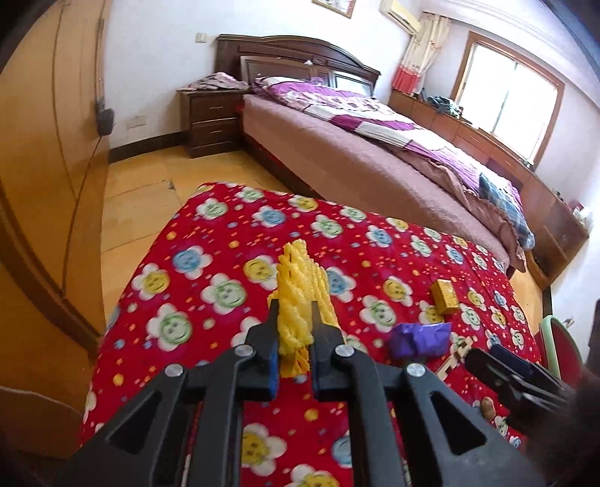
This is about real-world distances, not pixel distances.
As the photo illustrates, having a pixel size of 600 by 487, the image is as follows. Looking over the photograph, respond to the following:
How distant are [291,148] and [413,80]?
9.244ft

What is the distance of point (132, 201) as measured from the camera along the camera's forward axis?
1.07m

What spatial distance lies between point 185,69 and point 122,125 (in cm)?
65.0

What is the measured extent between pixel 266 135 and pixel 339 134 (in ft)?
1.76

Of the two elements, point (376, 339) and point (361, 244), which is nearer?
point (376, 339)

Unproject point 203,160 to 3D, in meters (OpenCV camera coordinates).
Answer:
(-0.688, -0.636, 1.507)

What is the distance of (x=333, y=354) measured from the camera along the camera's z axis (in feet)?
0.24

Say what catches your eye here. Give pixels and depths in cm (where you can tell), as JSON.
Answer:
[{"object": "yellow foam net sleeve", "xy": [297, 295]}, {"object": "bed", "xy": [375, 149], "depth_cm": 94.7}, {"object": "red chair", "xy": [563, 348]}, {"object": "red flowered cloth", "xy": [210, 284], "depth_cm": 20.2}, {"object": "wrapper", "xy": [418, 339], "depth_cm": 16.9}, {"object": "box", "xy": [444, 295], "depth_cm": 22.3}]

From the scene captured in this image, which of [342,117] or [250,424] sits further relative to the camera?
[342,117]

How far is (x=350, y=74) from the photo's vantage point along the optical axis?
6.804 feet

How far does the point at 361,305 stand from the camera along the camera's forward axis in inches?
8.59

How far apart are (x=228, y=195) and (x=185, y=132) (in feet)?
5.39

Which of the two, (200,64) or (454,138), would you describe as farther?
(454,138)

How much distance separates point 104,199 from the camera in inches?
40.99

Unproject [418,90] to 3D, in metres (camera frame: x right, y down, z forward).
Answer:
(1.816, -2.359, 2.514)

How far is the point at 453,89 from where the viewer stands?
2.19m

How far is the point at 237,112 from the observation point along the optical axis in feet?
4.87

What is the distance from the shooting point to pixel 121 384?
112 mm
